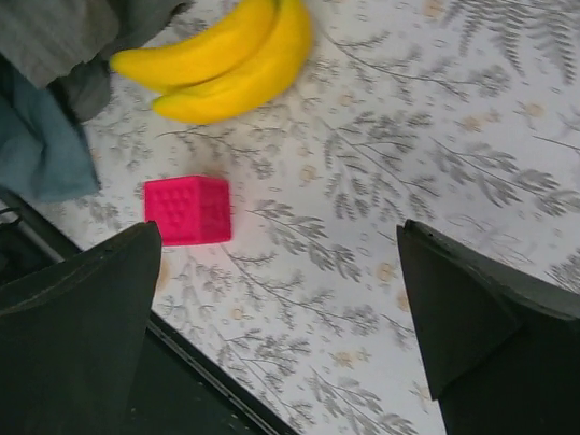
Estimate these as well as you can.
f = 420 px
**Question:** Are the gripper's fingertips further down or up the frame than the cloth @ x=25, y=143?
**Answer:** down

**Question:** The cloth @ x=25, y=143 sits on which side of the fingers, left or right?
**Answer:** left

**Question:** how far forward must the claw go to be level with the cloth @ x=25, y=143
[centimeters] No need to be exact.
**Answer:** about 22 centimeters

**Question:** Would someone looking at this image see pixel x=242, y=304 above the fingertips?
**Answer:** no

